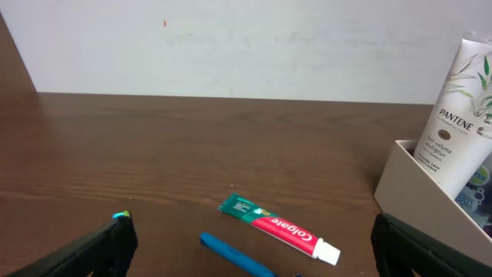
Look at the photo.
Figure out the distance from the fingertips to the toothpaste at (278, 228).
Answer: Distance from the claw tips to the toothpaste at (278, 228) is estimated at 19.5 centimeters.
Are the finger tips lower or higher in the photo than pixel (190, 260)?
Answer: The finger tips are higher in the photo.
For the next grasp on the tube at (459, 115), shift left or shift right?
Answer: Compared with the jaws, the tube at (459, 115) is off to the right.
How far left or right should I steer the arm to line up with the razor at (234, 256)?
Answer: Centering the tool tip on the razor at (234, 256) calls for a sideways translation of 1.4 centimeters to the left.
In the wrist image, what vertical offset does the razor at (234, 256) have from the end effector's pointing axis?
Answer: Looking through the wrist camera, the vertical separation between the gripper's forward line and the razor at (234, 256) is 14.3 centimeters down.
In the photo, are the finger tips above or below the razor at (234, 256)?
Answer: The finger tips appear above the razor at (234, 256) in the photo.
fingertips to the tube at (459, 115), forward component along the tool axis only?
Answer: Only counting the approach direction, the tube at (459, 115) is forward of the fingertip plane by 13.9 centimeters.
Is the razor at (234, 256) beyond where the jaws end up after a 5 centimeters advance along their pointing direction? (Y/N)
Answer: Y
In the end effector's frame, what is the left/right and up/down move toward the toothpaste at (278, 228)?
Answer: To line the gripper up with the toothpaste at (278, 228) in its own frame, it should move 3.4 centimeters to the right and 13.8 centimeters down.
